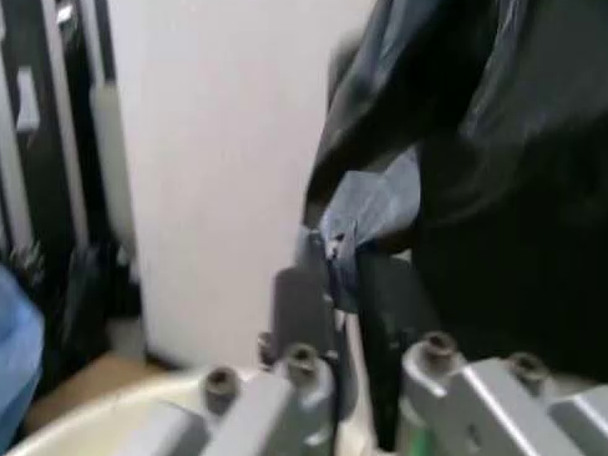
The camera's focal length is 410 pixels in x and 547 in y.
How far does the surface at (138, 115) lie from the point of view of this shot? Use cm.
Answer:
76.7 cm
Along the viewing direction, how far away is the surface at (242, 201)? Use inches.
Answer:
25.2 in
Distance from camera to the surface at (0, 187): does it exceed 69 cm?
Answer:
yes
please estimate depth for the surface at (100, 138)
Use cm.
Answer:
116.0 cm
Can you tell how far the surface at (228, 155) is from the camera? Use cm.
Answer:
64.1 cm
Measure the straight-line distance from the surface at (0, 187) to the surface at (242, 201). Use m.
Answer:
0.803 m
